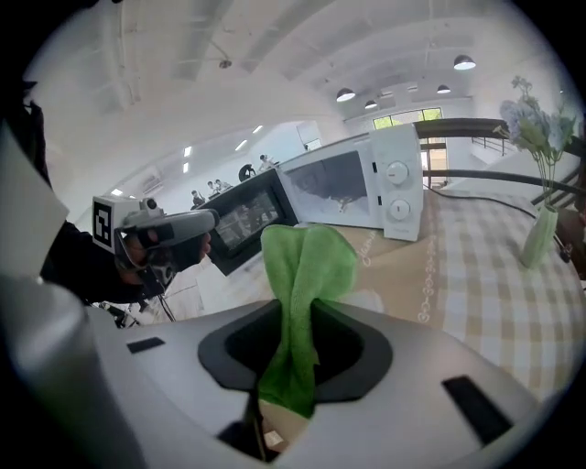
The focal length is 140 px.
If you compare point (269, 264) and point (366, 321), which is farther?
point (269, 264)

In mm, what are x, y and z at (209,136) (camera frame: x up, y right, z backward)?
(1972, -1776, -2199)

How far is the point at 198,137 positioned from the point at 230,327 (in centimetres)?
335.5

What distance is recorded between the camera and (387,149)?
0.663 feet

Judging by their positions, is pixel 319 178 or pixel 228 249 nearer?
pixel 228 249

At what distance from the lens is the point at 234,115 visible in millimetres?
2369

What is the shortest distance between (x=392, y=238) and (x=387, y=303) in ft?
0.60

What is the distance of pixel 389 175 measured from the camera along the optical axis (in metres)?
0.21

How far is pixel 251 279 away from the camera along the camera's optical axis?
0.40m

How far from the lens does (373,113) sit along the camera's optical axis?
4248 millimetres

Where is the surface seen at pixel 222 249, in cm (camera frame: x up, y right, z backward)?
(-5.6, -24.6, -42.9)

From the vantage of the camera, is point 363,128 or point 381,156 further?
point 363,128

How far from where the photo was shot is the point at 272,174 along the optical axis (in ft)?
1.52

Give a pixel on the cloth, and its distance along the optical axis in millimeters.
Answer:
(307, 274), 107 millimeters

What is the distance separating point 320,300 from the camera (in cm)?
9.9

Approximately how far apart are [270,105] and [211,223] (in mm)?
4248

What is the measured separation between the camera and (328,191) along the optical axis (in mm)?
655

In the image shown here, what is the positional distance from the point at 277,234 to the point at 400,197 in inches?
10.12
